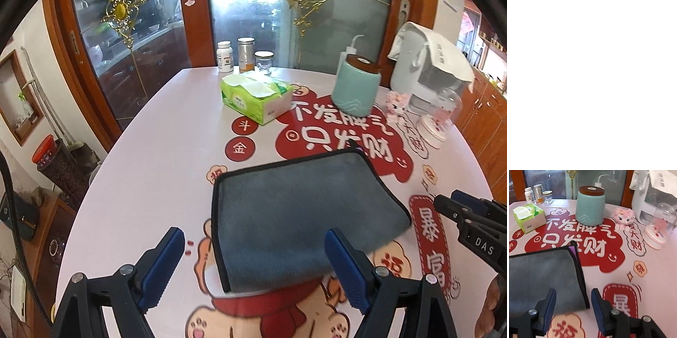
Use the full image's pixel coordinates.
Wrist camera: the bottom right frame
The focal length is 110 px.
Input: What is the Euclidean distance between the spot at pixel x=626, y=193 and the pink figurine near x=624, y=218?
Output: 27.5 centimetres
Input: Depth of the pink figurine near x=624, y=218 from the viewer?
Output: 38.8 centimetres
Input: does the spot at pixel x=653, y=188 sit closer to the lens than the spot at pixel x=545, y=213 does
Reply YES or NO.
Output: YES
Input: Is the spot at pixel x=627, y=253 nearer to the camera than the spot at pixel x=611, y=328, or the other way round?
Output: the spot at pixel x=611, y=328
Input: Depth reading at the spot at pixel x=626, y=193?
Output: 53.8 centimetres
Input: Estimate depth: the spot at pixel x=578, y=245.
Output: 34.3 centimetres
